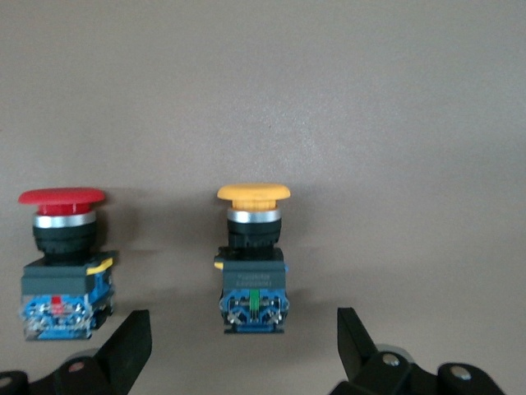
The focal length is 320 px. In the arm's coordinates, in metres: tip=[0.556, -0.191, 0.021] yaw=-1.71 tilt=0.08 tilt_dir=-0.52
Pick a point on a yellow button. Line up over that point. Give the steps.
Yellow button: pixel (253, 262)
Where the gripper would land: (244, 308)
Gap right in the image ~ 0.005 m
Gap up in the image ~ 0.025 m
Image right, in the arm's axes = (cos(yaw), sin(yaw)) = (cos(-1.71), sin(-1.71)) = (-0.139, -0.990)
Image up, in the arm's axes = (-sin(yaw), cos(yaw)) = (0.990, -0.139)
Move = gap right * image right + gap up * image up = 0.005 * (-0.139, -0.990) + 0.025 * (0.990, -0.139) = (0.024, -0.008) m
Target = tip + move = (0.556, -0.191) + (0.024, -0.008) = (0.580, -0.199) m
Length of the move = sqrt(0.024**2 + (-0.008)**2) = 0.025 m
Lined up to begin with (within 0.02 m)? 0.025 >= 0.02, so no
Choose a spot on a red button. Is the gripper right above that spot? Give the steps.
Red button: pixel (64, 262)
Where the gripper would land: (244, 308)
Gap right in the image ~ -0.097 m
Gap up in the image ~ 0.026 m
Image right, in the arm's axes = (cos(yaw), sin(yaw)) = (cos(-1.71), sin(-1.71)) = (-0.139, -0.990)
Image up, in the arm's axes = (-sin(yaw), cos(yaw)) = (0.990, -0.139)
Move = gap right * image right + gap up * image up = -0.097 * (-0.139, -0.990) + 0.026 * (0.990, -0.139) = (0.039, 0.092) m
Target = tip + move = (0.556, -0.191) + (0.039, 0.092) = (0.595, -0.099) m
Length of the move = sqrt(0.039**2 + 0.092**2) = 0.100 m
Lined up (within 0.02 m)? 0.100 >= 0.02, so no
